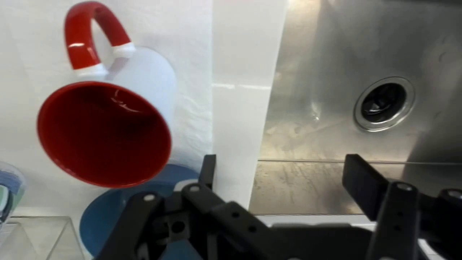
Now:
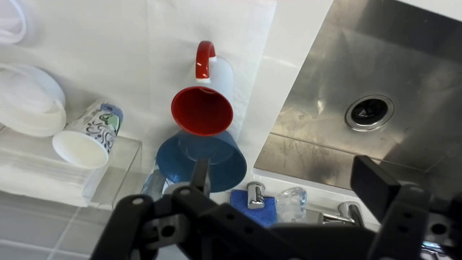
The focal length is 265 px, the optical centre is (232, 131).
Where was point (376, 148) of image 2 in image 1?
[403, 149]
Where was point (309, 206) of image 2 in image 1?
hidden
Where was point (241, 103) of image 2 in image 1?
[201, 120]
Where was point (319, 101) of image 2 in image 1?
[313, 103]
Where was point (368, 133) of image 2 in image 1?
[388, 131]
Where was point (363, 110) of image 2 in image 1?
[373, 104]
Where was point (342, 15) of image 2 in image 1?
out of view
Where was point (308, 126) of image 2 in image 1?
[310, 140]
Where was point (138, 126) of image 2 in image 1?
[55, 194]
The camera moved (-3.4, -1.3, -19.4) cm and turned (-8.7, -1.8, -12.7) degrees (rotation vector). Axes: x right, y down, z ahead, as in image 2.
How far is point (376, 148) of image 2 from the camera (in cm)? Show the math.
Match in image 1: (403, 149)
Lens distortion: small
With the camera's turn undone = (403, 149) rotated by (8.7, 1.8, 12.7) degrees = (409, 148)
Shift in x = 409 − 376 = 33 px
Pixels from centre = 409 − 232 = 177 px
Depth = (focal length × move right − pixels from centre × move ahead) ÷ shift = (265 × (-3.4) − 177 × (-19.4)) ÷ 33 = (-901 − (-3433.8)) ÷ 33 = 2532.8 ÷ 33 = 76.8 cm
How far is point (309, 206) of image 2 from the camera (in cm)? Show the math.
Match in image 1: hidden, so can't triangulate
Depth ≈ 69.8 cm
